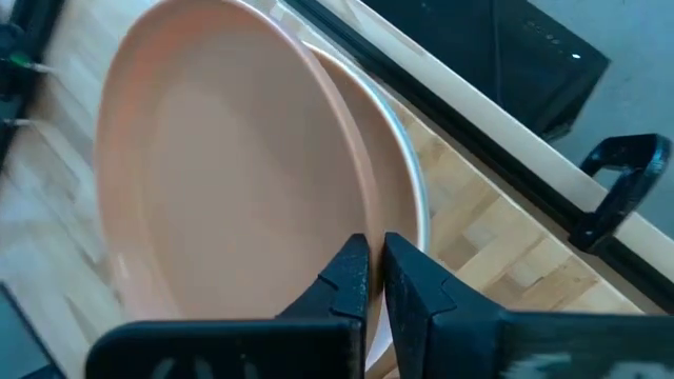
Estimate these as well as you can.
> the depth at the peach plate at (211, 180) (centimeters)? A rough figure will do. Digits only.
17
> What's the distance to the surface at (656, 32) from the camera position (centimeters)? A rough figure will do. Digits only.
89
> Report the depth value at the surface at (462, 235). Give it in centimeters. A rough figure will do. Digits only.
17
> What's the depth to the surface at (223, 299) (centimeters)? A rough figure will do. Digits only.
18
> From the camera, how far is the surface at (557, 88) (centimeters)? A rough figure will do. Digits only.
56
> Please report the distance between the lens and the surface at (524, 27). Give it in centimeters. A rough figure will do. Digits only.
57
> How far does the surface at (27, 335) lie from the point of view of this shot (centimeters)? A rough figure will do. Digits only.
63
